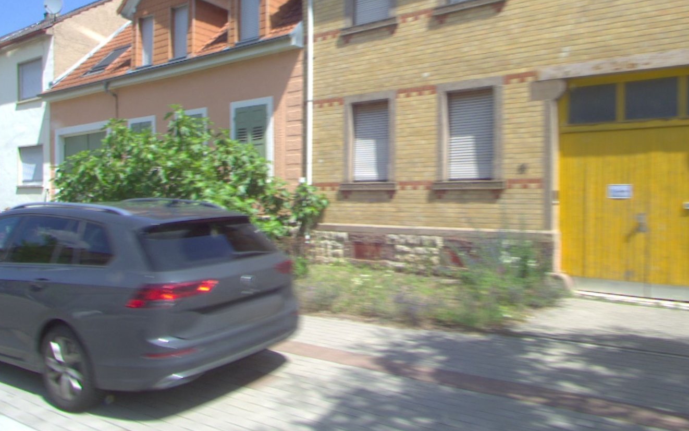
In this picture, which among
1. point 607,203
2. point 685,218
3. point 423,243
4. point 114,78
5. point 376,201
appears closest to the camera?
point 685,218

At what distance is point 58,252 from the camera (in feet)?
13.5

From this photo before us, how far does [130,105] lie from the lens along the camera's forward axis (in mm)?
14752

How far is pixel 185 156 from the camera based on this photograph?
930 cm

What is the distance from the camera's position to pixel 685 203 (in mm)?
6994

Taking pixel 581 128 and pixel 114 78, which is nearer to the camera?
pixel 581 128

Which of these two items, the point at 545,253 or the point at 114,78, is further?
the point at 114,78

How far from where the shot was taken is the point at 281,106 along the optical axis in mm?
11304

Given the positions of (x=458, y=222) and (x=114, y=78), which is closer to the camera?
(x=458, y=222)

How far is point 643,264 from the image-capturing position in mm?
7288

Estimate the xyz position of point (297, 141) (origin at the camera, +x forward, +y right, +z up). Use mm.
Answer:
(11043, -988, 1538)

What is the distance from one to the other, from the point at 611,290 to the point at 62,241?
719 centimetres

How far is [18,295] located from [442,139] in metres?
6.75

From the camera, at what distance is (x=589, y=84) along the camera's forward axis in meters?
7.71

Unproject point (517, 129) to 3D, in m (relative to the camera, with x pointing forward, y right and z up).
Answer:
(8.18, 2.84, 1.36)

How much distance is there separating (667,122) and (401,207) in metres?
4.47

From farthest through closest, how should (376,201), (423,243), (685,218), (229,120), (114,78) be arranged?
(114,78)
(229,120)
(376,201)
(423,243)
(685,218)

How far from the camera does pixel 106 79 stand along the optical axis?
48.3ft

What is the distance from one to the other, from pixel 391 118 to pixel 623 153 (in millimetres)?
4019

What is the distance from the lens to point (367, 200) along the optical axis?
10.00 m

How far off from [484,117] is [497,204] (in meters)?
1.48

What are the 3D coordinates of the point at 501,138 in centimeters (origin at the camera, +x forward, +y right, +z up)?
(835, 261, 123)

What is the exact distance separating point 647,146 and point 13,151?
66.7ft
